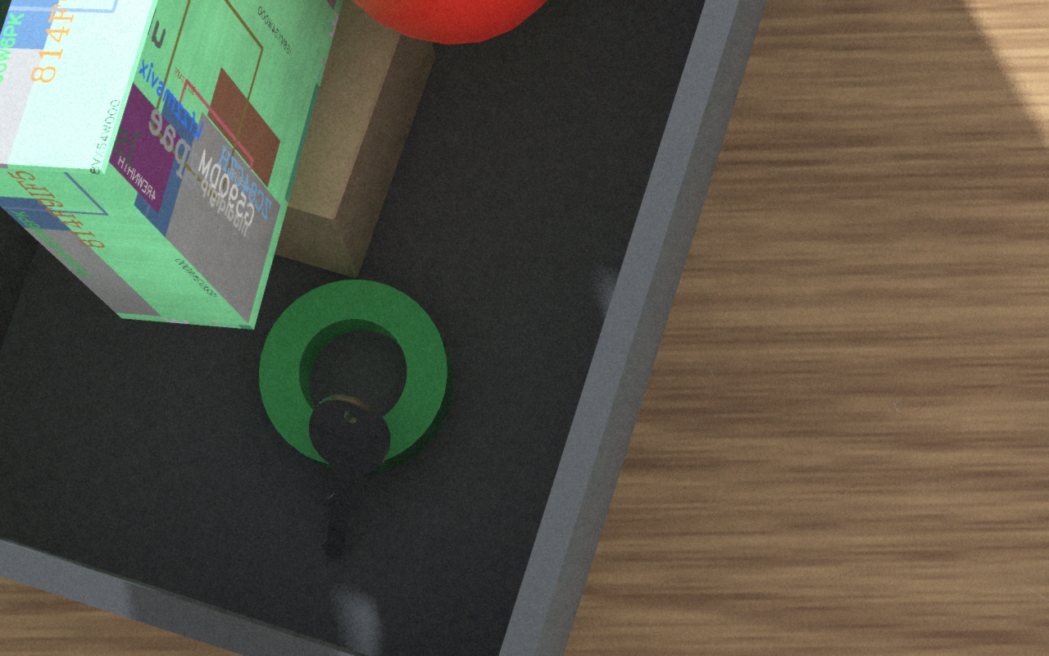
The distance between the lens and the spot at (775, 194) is 0.67 m.
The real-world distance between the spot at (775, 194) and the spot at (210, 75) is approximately 0.20 m.
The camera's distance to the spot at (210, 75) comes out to 0.54 m.
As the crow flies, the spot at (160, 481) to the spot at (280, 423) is 0.05 m.
